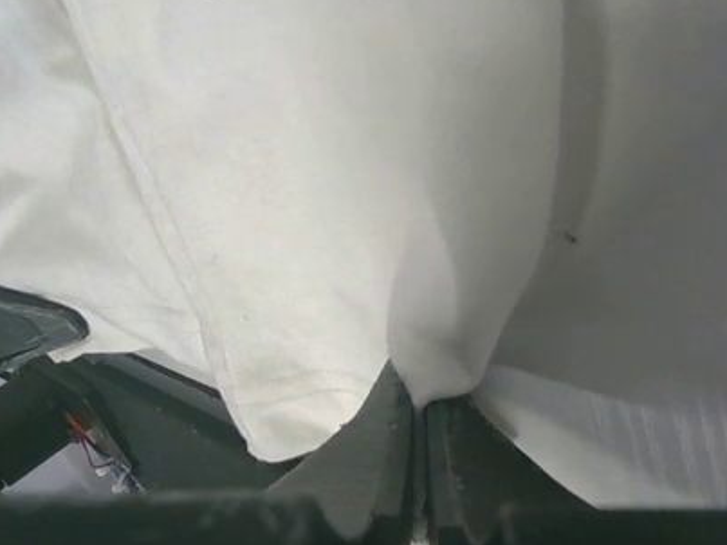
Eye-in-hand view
I need to know which is nearer the camera, the spot at pixel (590, 53) or the spot at pixel (650, 367).
spot at pixel (590, 53)
What's the range from the camera to the spot at pixel (47, 65)? Answer in inches. Just the number.
7.5
how about the spot at pixel (152, 340), is it farther than 20 in from the camera
(yes/no)
No
please estimate depth for the spot at pixel (239, 141)
Answer in inches. Just the number.
5.9
Is the distance from the camera to the spot at pixel (156, 376) smaller than the distance from the camera to the spot at pixel (109, 159)? (yes/no)
No
